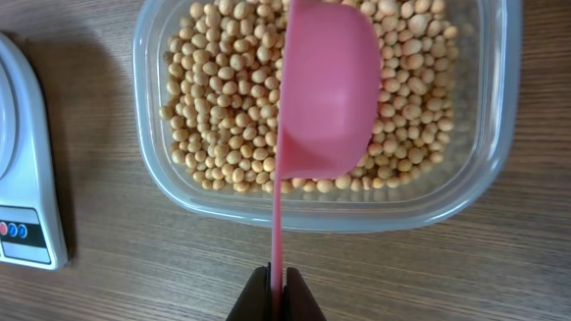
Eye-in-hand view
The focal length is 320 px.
the surface at (427, 89)–the surface at (98, 175) distance = 25.9 cm
estimated depth of the surface at (290, 102) = 10.6 cm
the surface at (98, 175) distance to camera = 26.7 cm
lens-to-surface at (413, 127) distance = 15.1 cm
